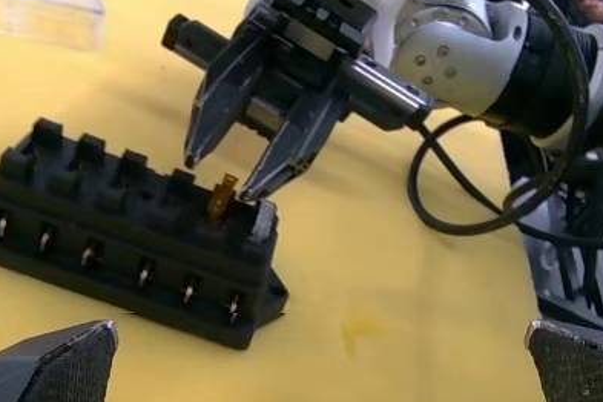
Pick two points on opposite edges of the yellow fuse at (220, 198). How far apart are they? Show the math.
Actual size ~ 1.6 cm
Opposite edges: (211, 219), (230, 176)
Size in the image = sqrt((230 - 211)**2 + (219 - 176)**2) = 47 px
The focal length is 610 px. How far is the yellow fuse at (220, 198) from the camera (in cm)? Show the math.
Depth = focal length * actual size / size in the image = 610 * 1.6 / 47 = 20.8 cm
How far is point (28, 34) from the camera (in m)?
0.32
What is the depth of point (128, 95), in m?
0.32
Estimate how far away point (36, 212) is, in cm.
19.0
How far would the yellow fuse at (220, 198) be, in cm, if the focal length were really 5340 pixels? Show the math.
Depth = focal length * actual size / size in the image = 5340 * 1.6 / 47 = 181.8 cm
